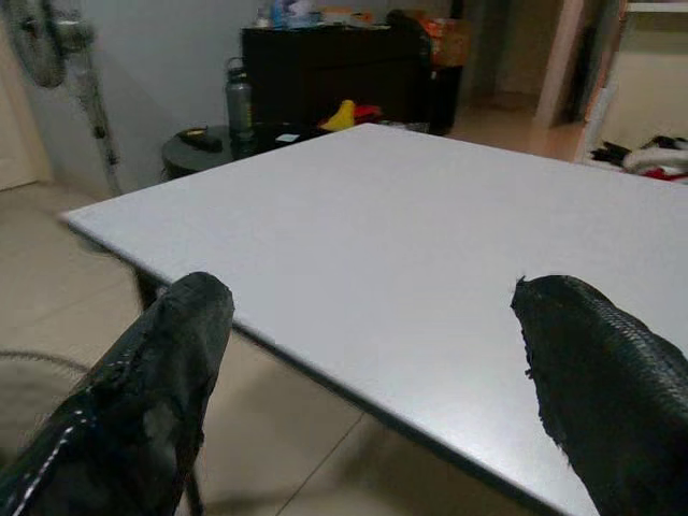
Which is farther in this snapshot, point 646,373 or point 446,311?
point 446,311

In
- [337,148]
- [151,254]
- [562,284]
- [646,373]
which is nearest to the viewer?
[646,373]

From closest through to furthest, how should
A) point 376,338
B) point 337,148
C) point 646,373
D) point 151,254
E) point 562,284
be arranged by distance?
point 646,373
point 562,284
point 376,338
point 151,254
point 337,148

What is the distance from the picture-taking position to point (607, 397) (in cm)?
7.1

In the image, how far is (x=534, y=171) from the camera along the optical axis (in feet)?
2.552

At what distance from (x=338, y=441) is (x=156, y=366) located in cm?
101.8

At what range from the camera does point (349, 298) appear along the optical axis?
16.04 inches

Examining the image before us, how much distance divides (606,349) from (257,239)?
451 millimetres

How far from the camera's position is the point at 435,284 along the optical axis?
1.408ft

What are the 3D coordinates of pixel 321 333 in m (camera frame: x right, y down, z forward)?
(-0.019, 0.065, 0.363)

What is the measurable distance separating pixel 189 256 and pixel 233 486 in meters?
0.644

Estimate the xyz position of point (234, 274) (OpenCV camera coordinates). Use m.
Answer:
(-0.109, 0.019, 0.434)

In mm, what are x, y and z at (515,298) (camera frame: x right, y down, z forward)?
(40, 10, 102)

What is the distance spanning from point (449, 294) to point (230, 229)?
26.6 centimetres

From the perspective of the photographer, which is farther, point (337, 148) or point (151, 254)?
point (337, 148)

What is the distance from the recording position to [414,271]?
447 millimetres

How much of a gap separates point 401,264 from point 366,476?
65.5 centimetres

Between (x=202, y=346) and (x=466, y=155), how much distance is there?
2.649 feet

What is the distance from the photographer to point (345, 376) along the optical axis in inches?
12.52

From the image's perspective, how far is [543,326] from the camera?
0.089 meters

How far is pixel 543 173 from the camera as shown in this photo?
2.528ft

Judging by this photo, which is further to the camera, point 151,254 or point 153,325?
point 151,254

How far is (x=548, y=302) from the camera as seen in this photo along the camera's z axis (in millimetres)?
87
